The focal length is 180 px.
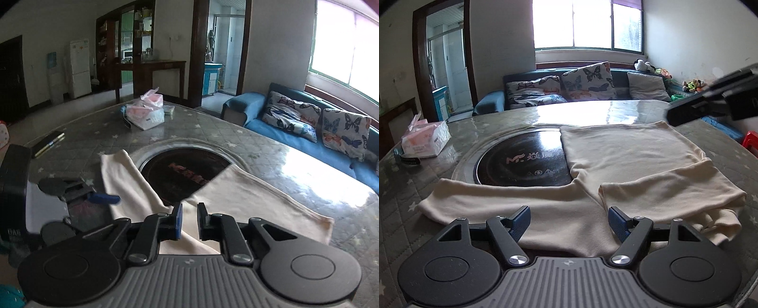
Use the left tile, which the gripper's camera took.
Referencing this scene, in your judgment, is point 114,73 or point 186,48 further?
point 114,73

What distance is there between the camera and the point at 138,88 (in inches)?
116.43

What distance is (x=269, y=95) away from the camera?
1665 mm

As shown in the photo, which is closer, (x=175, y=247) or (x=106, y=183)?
(x=175, y=247)

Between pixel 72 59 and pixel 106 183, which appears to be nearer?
pixel 106 183

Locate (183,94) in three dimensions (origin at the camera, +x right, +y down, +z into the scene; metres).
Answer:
(-0.084, -1.084, 2.582)

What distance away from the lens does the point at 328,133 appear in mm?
1352

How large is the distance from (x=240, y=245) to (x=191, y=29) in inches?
107.02

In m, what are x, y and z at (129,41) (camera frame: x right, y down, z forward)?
(-1.565, -3.274, 3.638)

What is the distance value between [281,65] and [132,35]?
13.013 feet

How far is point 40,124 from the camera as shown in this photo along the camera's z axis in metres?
2.289

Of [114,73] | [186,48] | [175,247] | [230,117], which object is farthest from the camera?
[114,73]

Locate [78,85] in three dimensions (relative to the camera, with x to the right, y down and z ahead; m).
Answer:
(-2.556, -1.816, 3.189)

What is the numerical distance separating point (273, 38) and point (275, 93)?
690 millimetres

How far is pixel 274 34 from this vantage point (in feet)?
4.668

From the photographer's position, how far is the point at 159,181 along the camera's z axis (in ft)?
1.224

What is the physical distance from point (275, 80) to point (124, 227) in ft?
7.124

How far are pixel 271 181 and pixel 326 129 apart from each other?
1606 millimetres

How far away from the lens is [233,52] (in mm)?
3530

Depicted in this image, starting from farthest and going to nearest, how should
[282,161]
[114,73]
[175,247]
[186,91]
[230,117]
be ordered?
[114,73], [186,91], [230,117], [282,161], [175,247]

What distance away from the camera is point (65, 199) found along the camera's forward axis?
0.605 feet

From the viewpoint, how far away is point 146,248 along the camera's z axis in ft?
0.206

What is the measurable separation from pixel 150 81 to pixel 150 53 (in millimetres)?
480
